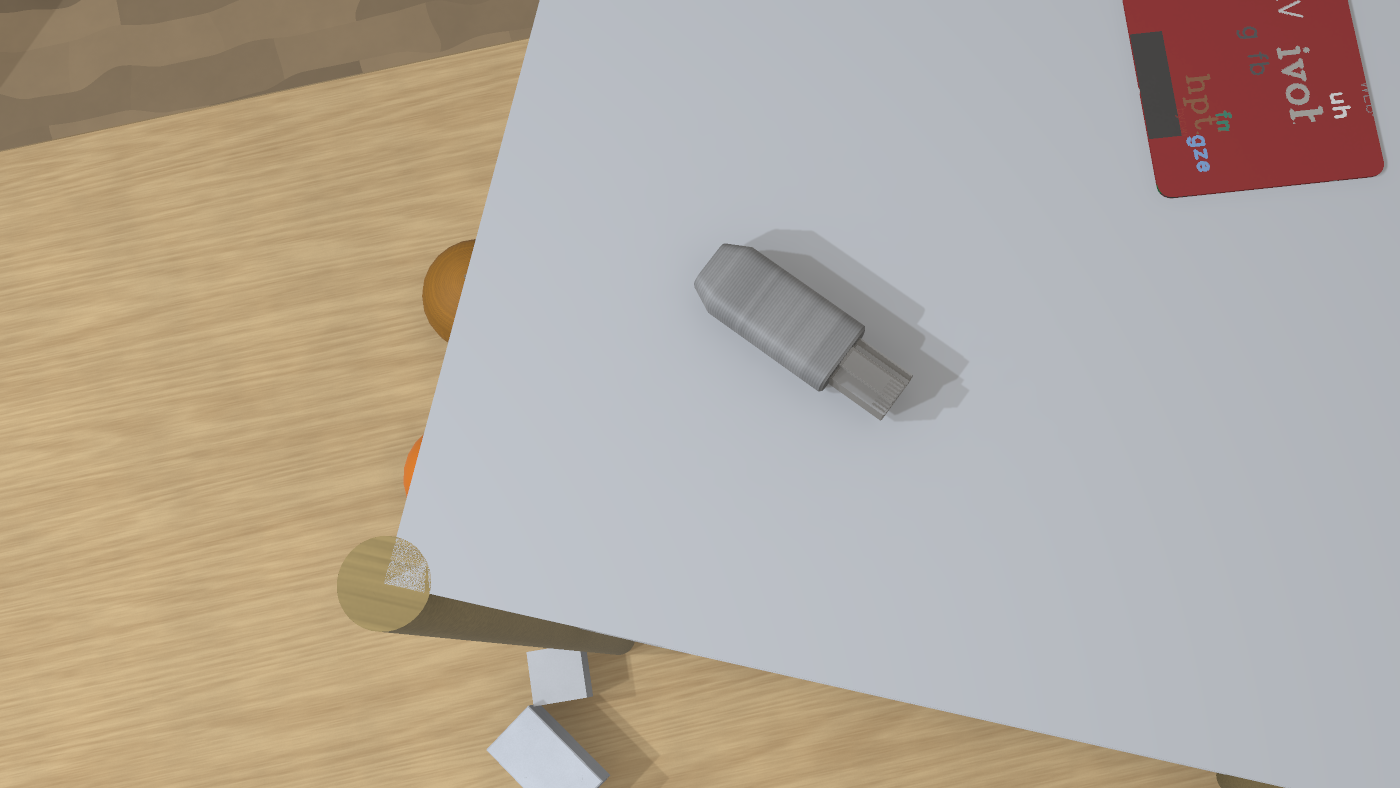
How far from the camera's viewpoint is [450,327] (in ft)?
2.739

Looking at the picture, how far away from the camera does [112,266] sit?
91.1 centimetres

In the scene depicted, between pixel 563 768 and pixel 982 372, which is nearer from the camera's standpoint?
pixel 982 372

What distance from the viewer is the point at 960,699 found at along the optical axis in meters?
0.288

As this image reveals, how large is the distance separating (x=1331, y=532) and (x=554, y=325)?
0.184 metres

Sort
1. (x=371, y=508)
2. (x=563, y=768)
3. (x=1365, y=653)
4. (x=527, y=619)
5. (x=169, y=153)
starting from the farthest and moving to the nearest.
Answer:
(x=169, y=153) → (x=371, y=508) → (x=563, y=768) → (x=527, y=619) → (x=1365, y=653)

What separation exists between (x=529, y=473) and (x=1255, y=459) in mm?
167

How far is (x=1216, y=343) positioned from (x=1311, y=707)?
8.4cm

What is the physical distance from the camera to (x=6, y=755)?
2.770ft

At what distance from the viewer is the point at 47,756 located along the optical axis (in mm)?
843

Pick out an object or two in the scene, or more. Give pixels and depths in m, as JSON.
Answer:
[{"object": "plug", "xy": [798, 328], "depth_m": 0.294}, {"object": "block", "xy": [558, 676], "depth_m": 0.809}]

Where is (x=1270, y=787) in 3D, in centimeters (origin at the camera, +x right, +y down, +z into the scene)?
(32.2, 22.2, 73.2)

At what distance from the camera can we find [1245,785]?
2.521ft

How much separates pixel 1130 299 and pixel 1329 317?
0.046 metres

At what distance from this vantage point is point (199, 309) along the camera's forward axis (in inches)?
35.54

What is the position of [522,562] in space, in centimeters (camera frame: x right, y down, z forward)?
(-4.1, 3.9, 29.7)

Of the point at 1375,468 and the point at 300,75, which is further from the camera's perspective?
the point at 300,75

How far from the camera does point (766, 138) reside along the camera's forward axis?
31.6 cm
